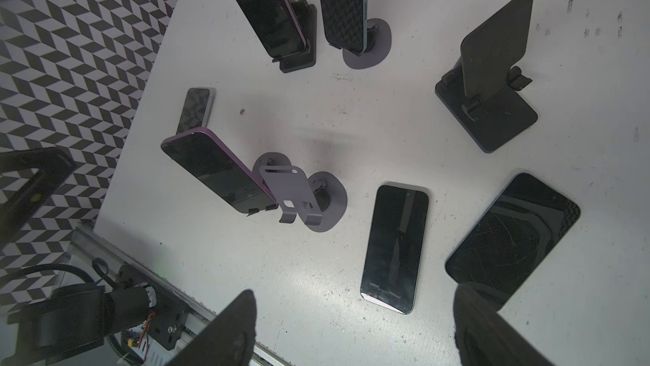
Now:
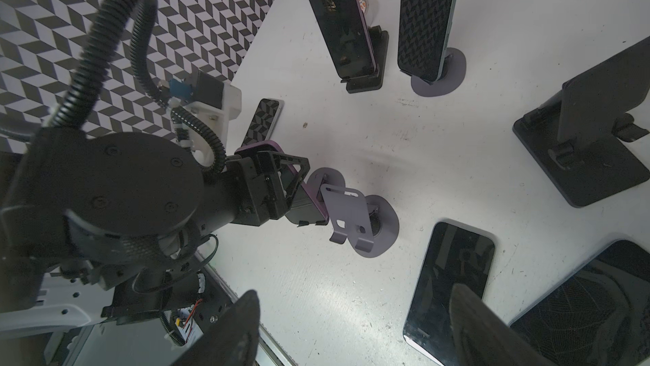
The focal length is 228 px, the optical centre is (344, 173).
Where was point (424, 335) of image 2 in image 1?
[378, 289]
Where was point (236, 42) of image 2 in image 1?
[148, 26]
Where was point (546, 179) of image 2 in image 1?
[464, 132]
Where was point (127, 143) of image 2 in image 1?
moved
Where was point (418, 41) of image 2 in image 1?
[341, 13]
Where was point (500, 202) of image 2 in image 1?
[429, 159]
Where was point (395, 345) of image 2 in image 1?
[355, 304]
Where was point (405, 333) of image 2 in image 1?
[362, 291]
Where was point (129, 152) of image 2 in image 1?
moved
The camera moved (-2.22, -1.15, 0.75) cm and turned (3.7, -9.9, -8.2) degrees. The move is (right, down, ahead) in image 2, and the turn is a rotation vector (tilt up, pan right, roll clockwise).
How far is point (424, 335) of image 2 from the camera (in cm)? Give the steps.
Match in image 1: (378, 289)
Lens distortion: small, but non-square pixels can throw off triangulation
Depth by eye ≈ 26.8 cm
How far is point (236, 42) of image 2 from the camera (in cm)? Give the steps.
Match in image 1: (148, 26)
Lens distortion: small, but non-square pixels can throw off triangulation
Depth by eye ≈ 66.1 cm
